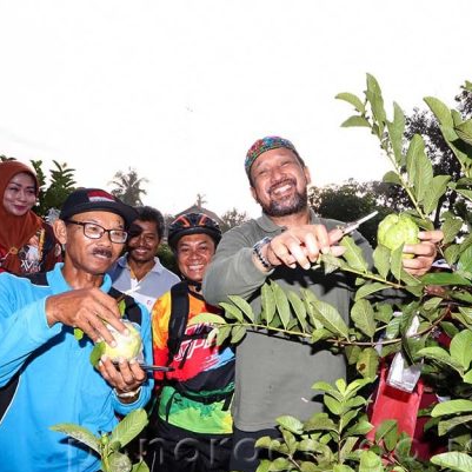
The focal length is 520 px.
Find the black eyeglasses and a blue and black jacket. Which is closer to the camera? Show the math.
Black eyeglasses: pixel (100, 231), depth ≈ 143.4 cm
Blue and black jacket: pixel (32, 383), depth ≈ 128.9 cm
Comparison: 128.9 < 143.4
Closer: blue and black jacket
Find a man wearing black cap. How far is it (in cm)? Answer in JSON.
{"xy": [39, 391], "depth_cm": 129.0}
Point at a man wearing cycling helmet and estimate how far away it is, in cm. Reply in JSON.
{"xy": [190, 379], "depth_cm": 182.3}
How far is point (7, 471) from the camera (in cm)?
125.2
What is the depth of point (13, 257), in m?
2.209
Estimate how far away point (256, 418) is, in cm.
151.9
